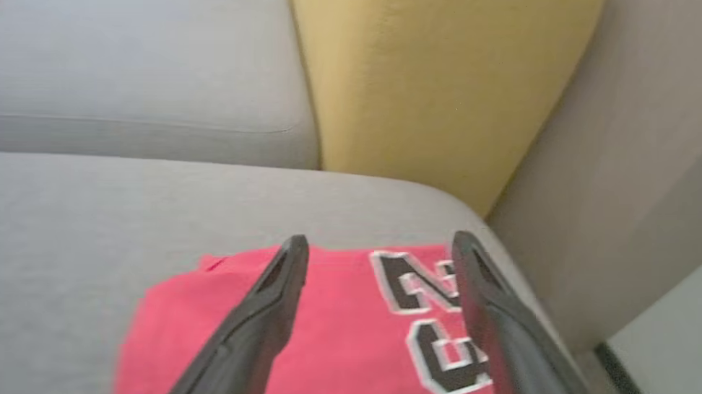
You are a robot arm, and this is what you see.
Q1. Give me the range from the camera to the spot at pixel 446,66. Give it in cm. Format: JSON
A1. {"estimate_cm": 42.1}

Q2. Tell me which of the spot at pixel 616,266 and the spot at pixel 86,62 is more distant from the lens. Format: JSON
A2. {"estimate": "spot at pixel 86,62"}

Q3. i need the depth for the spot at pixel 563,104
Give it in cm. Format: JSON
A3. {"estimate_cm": 50.2}

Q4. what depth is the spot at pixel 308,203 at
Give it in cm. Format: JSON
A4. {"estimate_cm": 35.1}

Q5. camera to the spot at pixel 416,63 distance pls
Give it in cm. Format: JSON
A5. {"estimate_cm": 41.7}

